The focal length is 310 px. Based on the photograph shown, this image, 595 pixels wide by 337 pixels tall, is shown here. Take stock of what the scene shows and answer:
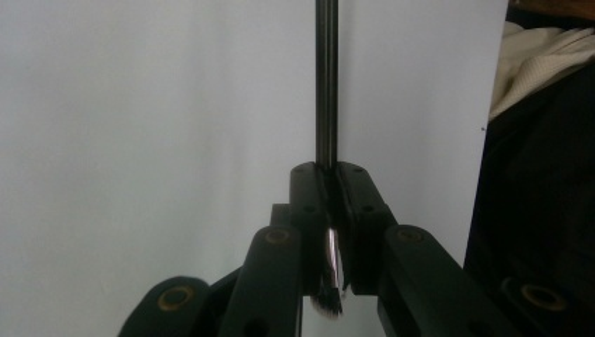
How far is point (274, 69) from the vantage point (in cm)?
18.1

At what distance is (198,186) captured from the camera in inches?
6.81

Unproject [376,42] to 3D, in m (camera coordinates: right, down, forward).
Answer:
(0.049, -0.077, 0.187)

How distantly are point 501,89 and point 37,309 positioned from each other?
35.3cm

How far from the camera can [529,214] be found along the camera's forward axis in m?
0.228

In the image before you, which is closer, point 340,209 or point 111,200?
point 340,209

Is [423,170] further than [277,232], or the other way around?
[423,170]

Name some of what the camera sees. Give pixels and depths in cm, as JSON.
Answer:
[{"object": "thin black brush", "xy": [326, 84], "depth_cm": 8.6}]

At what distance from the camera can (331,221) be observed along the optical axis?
0.284 ft

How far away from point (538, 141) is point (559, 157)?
0.058 ft

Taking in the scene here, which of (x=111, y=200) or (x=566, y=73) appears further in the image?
(x=566, y=73)

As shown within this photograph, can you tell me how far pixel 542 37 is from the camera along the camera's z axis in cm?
28.4

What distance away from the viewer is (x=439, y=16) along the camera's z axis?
7.54 inches

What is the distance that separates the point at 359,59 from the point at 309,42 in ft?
0.106

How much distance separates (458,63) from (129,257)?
227mm

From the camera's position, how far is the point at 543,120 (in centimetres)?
22.8

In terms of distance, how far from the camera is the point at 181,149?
0.173 metres

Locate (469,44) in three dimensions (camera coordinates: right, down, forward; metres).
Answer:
(0.109, -0.079, 0.192)
